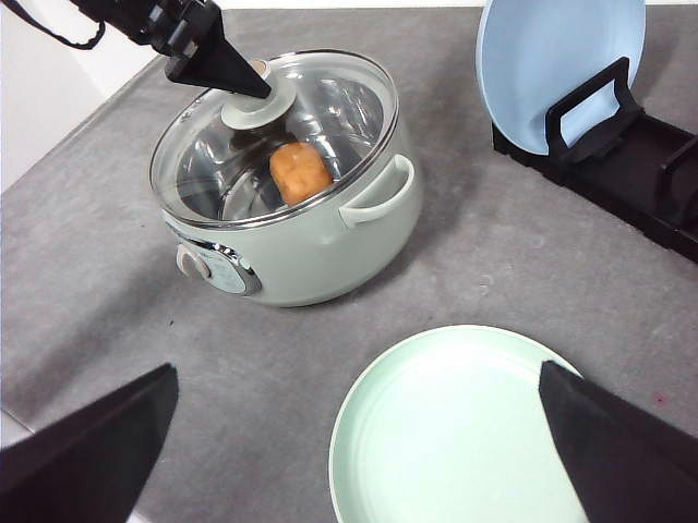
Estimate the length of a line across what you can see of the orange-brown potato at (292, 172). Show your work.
Physical size ≈ 5.1 cm
Edge pixels: (275, 182), (322, 158)
Apparent size = √((322 − 275)² + (182 − 158)²) = 53 px
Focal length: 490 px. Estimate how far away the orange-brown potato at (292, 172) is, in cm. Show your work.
Depth = focal length × physical size / apparent size = 490 × 5.1 / 53 = 47.2 cm
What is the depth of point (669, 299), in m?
0.398
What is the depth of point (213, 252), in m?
0.411
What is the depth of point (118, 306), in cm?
56.3
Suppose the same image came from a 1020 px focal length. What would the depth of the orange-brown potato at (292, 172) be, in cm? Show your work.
Depth = focal length × physical size / apparent size = 1020 × 5.1 / 53 = 98.2 cm
